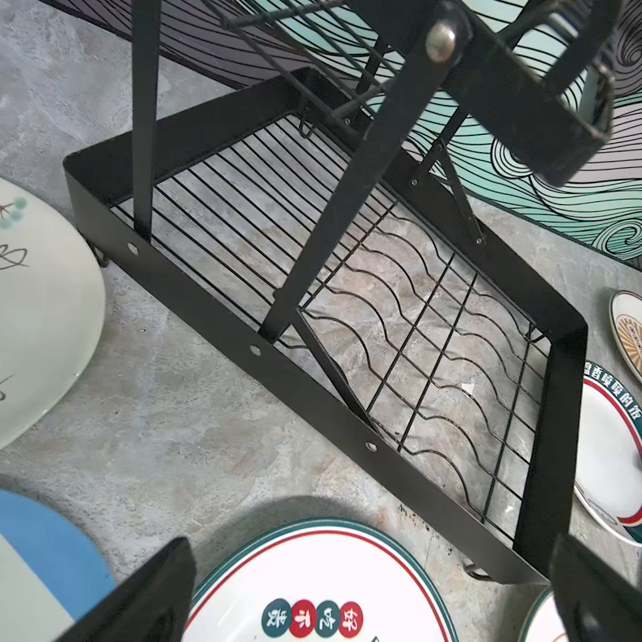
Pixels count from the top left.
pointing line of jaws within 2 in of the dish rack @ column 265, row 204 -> nope
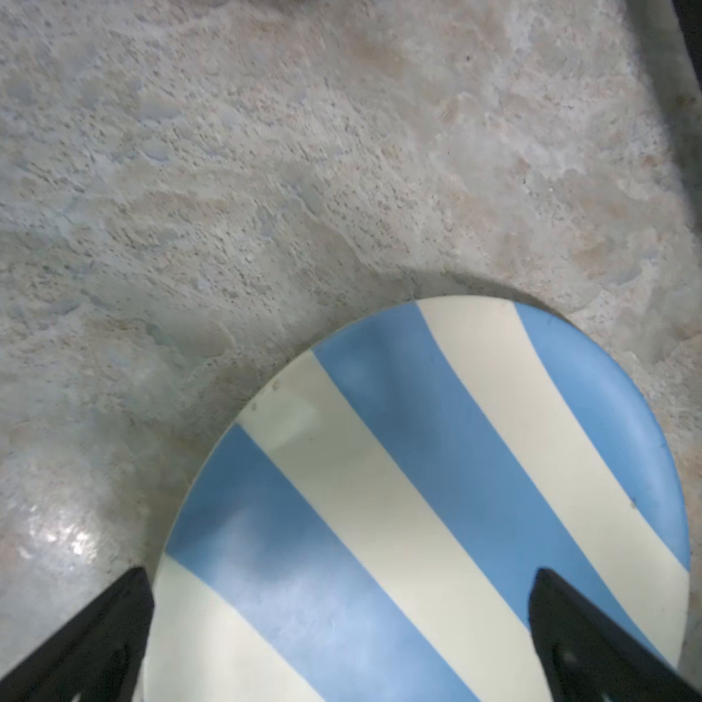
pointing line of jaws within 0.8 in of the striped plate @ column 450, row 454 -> nope
